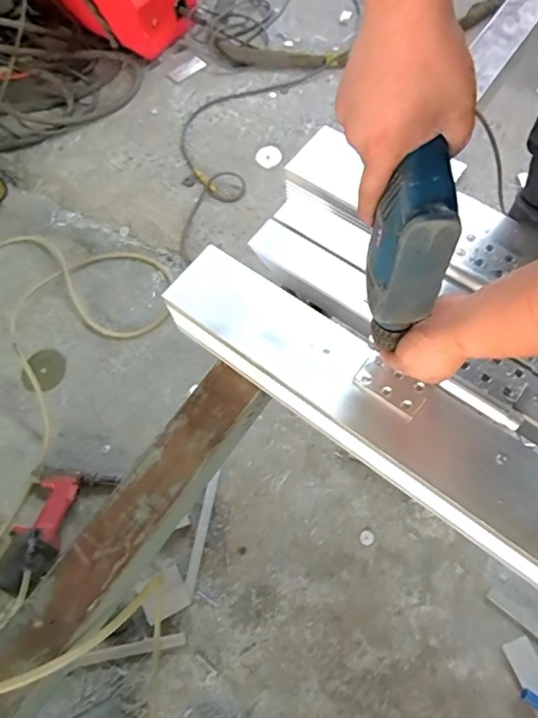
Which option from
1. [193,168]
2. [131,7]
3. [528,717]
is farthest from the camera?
[131,7]

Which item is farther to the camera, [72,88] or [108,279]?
[72,88]

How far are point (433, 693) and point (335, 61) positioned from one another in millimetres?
1703

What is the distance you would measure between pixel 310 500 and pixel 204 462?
46.5cm

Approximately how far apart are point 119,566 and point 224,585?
0.454 meters

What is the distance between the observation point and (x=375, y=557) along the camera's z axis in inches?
39.34

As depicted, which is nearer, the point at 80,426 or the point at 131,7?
the point at 80,426

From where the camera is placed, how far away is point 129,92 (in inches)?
62.82

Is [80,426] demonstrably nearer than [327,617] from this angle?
No

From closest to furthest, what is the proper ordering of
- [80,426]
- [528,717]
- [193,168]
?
1. [528,717]
2. [80,426]
3. [193,168]

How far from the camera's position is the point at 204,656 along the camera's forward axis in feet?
3.150

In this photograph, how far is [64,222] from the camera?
55.61 inches

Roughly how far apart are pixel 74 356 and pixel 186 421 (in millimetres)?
673

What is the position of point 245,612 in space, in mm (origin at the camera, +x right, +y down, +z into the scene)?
(-46, 507, 982)

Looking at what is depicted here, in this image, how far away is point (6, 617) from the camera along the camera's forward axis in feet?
3.367

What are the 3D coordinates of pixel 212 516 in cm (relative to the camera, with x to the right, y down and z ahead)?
(-12.2, 33.9, 105.5)

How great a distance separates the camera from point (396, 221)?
0.360 metres

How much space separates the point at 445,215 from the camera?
33.9 cm

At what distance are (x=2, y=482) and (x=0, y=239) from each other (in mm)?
693

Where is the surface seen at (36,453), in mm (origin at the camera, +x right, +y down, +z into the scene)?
(-537, 219, 1138)

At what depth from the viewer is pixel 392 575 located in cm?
98.8

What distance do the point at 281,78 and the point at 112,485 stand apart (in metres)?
1.321

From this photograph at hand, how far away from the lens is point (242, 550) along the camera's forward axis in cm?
102.4
